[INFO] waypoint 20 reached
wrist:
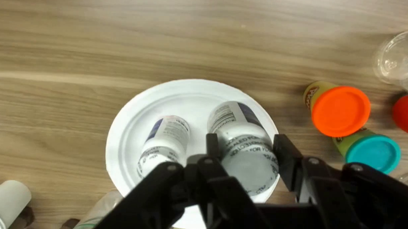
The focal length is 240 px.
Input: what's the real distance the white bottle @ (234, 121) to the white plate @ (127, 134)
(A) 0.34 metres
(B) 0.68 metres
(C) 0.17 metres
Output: C
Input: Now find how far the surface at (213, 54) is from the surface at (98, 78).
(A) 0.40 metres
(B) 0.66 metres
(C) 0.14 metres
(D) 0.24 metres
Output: C
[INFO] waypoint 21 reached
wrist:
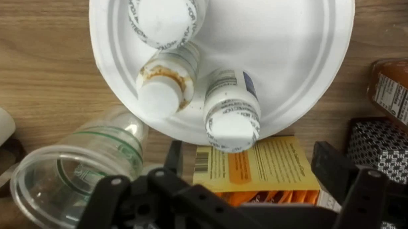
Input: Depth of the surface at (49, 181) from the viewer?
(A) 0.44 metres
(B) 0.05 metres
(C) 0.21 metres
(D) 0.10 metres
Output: C
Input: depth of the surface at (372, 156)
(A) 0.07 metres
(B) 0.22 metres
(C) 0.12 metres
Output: B
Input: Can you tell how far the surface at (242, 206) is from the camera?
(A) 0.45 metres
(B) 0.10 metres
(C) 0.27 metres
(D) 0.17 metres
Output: B
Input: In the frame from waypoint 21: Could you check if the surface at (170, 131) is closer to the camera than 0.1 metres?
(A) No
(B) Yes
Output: A
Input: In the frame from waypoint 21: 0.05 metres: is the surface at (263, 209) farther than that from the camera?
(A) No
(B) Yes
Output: B
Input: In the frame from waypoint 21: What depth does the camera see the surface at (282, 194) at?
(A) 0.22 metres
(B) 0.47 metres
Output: A
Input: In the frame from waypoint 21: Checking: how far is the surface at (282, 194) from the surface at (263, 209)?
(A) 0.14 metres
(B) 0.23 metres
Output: A
